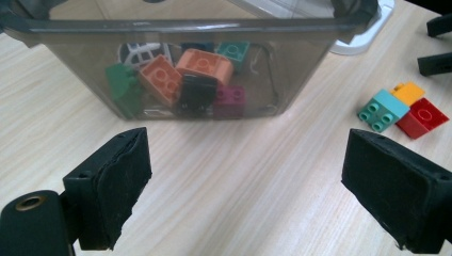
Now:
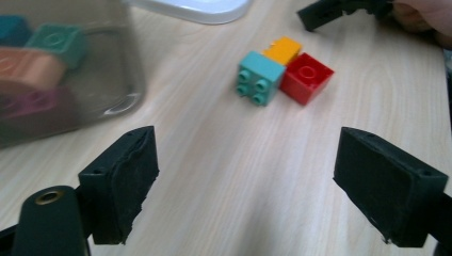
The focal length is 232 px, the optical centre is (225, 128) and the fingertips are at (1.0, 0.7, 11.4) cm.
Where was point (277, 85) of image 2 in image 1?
[396, 119]
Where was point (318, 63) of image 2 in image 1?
[435, 109]
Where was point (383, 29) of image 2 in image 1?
out of view
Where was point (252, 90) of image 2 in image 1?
[374, 118]
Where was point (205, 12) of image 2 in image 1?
[337, 44]
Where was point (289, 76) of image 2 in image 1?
[409, 114]
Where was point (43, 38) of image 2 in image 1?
[225, 48]
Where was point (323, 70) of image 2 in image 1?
[439, 116]
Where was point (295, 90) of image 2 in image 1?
[409, 125]
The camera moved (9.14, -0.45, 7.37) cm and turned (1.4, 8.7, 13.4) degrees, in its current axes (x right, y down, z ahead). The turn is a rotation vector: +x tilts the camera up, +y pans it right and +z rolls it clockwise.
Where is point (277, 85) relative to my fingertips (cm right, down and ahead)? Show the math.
Same point in image 1: (396, 119)
Lens distortion: small
With the camera's turn undone = (396, 119) rotated by (-1.4, -8.7, -13.4) degrees = (341, 93)
Parallax in x = 341 - 277 = 64 px
Pixels from centre = 341 - 225 = 116 px
Depth = (focal length * move right - pixels from centre * move ahead) / parallax = (232 * 9.14 - 116 * 7.37) / 64 = (2120.48 - 854.92) / 64 = 1265.56 / 64 = 19.8 cm
Right of the camera = (x - centre x) * depth / focal length = (277 - 225) * 19.8 / 232 = 4.4 cm
Down from the camera = (y - centre y) * depth / focal length = (85 - 128) * 19.8 / 232 = -3.7 cm
Offset = (right, down, depth) - fingertips = (4.4, -3.7, 19.8) - (1.0, 0.7, 11.4) = (3.4, -4.4, 8.4) cm
Between the fingers? no
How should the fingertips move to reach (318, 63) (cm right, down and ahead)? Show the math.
Same point in image 1: (435, 109)
Lens distortion: small
With the camera's turn undone = (435, 109) rotated by (-1.4, -8.7, -13.4) degrees = (370, 78)
Parallax in x = 370 - 318 = 52 px
Pixels from centre = 370 - 225 = 145 px
Depth = (focal length * move right - pixels from centre * move ahead) / parallax = (232 * 9.14 - 145 * 7.37) / 52 = (2120.48 - 1068.65) / 52 = 1051.83 / 52 = 20.2 cm
Right of the camera = (x - centre x) * depth / focal length = (318 - 225) * 20.2 / 232 = 8.1 cm
Down from the camera = (y - centre y) * depth / focal length = (63 - 128) * 20.2 / 232 = -5.7 cm
Offset = (right, down, depth) - fingertips = (8.1, -5.7, 20.2) - (1.0, 0.7, 11.4) = (7.1, -6.4, 8.8) cm
Between the fingers? no
